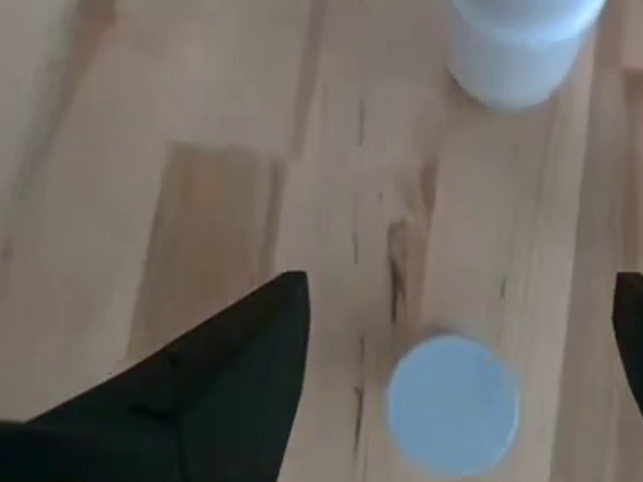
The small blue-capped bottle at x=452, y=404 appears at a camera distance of 11 cm.
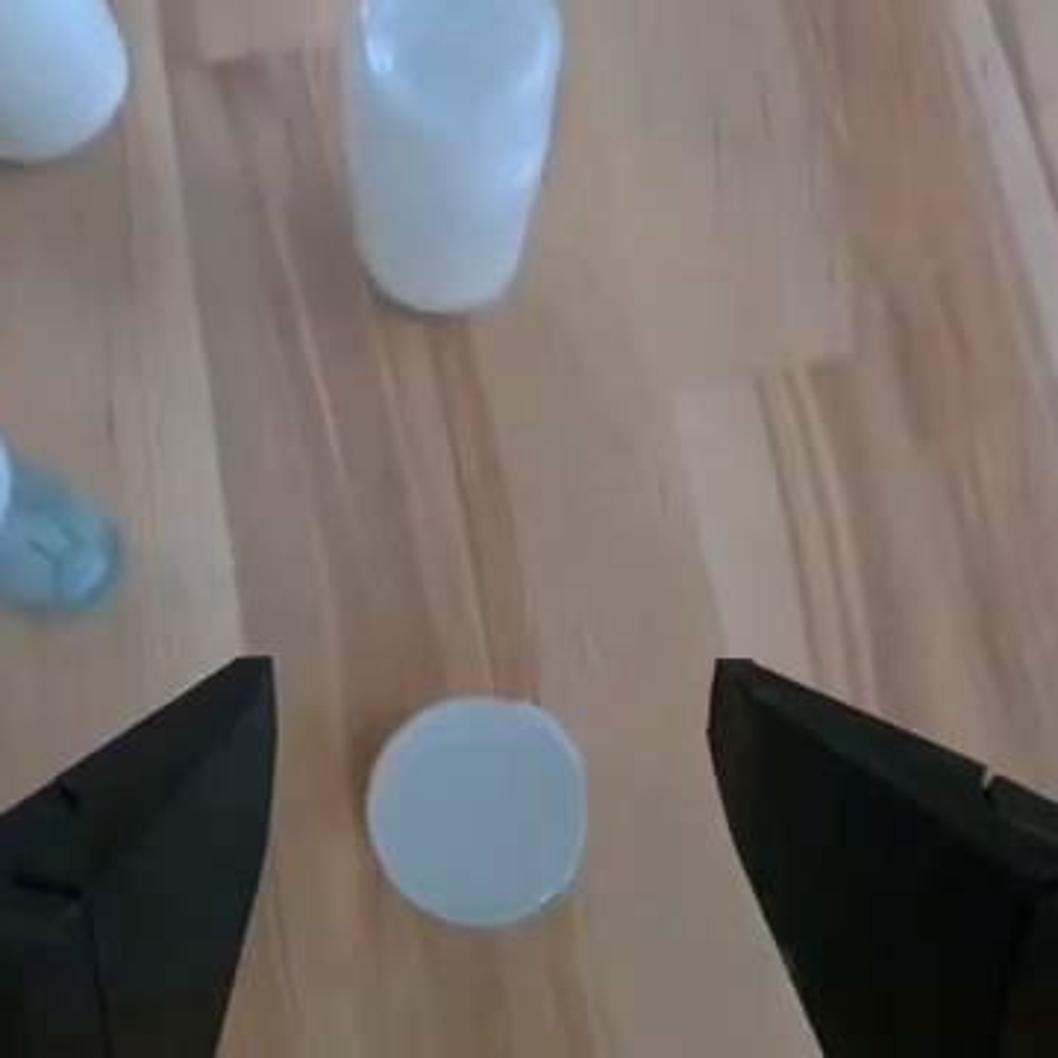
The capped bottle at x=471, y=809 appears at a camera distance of 11 cm.
